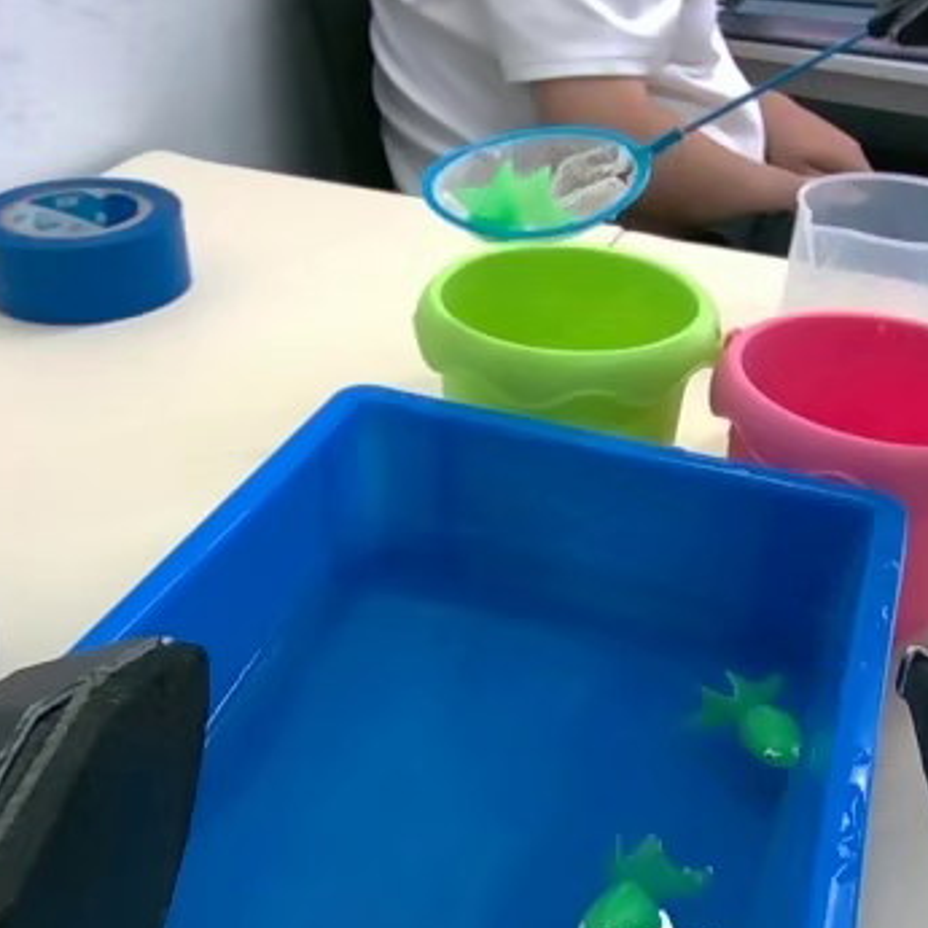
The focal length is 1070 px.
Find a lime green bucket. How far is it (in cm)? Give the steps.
Location: (579, 361)
Opposite edges: (421, 302), (711, 362)
Size in the image = sqrt((711 - 421)^2 + (362 - 302)^2) = 296 px
Actual size ≈ 10.6 cm
Depth = focal length * actual size / size in the image = 1070 * 10.6 / 296 = 38.3 cm
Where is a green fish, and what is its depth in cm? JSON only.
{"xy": [765, 727], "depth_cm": 30.9}
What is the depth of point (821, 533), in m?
0.314
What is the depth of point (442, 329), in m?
0.372
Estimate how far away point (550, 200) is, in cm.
43.0
